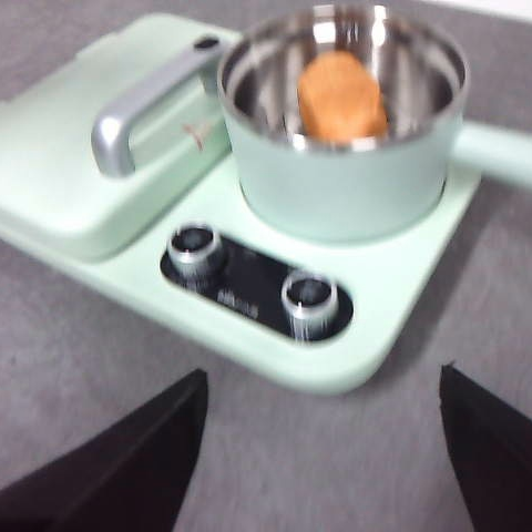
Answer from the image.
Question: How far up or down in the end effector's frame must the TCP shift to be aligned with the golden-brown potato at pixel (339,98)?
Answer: It's 5.6 cm up in the gripper's frame.

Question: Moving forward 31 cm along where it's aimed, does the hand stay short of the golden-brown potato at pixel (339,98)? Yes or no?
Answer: No.

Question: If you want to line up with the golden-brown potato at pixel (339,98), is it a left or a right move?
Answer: Should be right.

